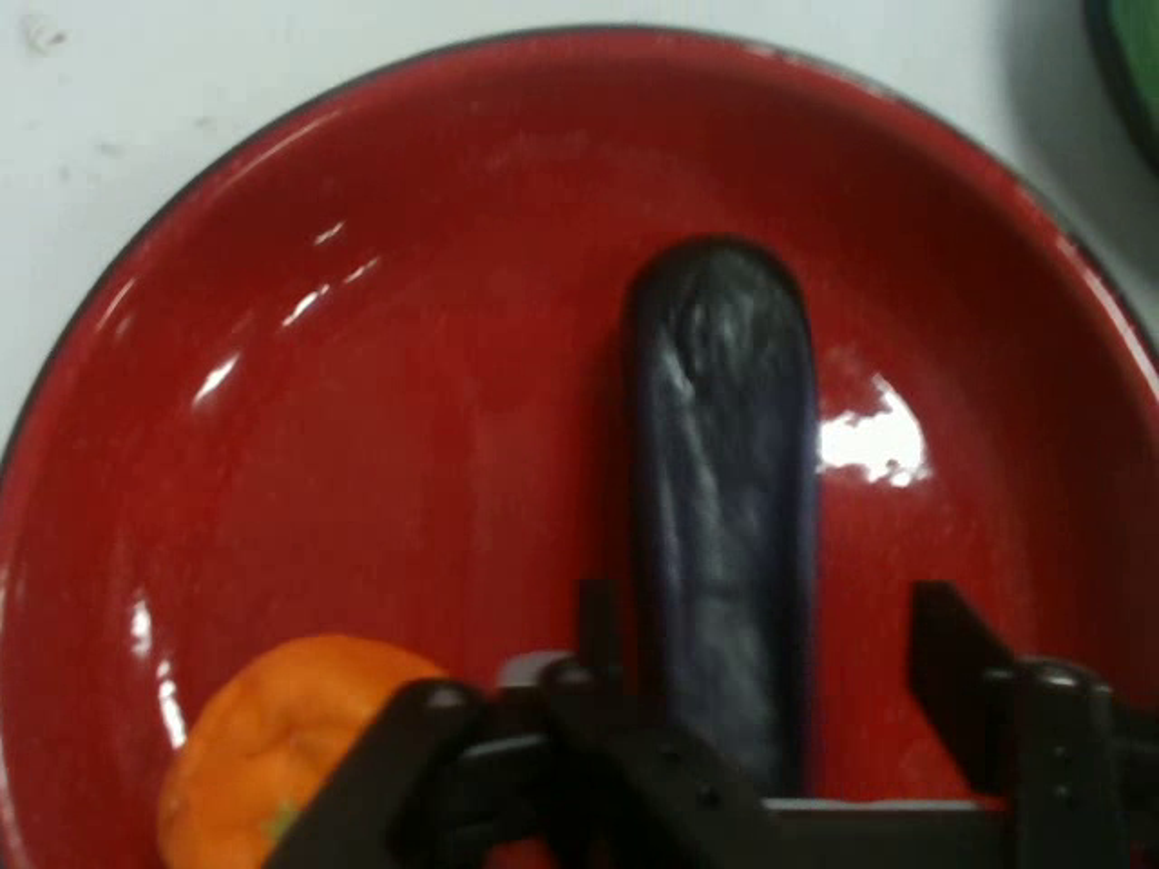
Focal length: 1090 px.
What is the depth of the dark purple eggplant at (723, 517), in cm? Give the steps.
Real size ≈ 3.6 cm
Edges: (635, 519), (816, 515)
Size in pixels = √((816 - 635)² + (519 - 515)²) = 181 px
Depth = focal length × real size / size in pixels = 1090 × 3.6 / 181 = 21.7 cm
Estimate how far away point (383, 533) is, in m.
0.255
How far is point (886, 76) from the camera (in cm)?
28.3
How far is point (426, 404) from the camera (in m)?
0.264
